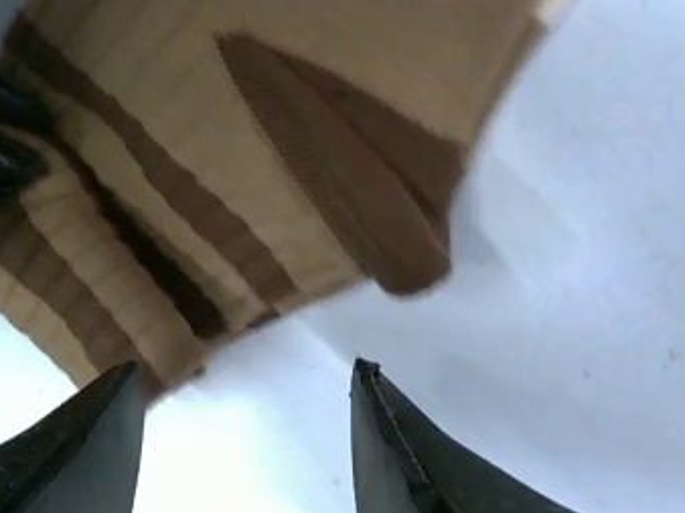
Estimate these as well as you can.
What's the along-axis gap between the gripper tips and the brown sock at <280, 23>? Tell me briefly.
The axial distance from the jaws to the brown sock at <280, 23> is 5.1 centimeters.
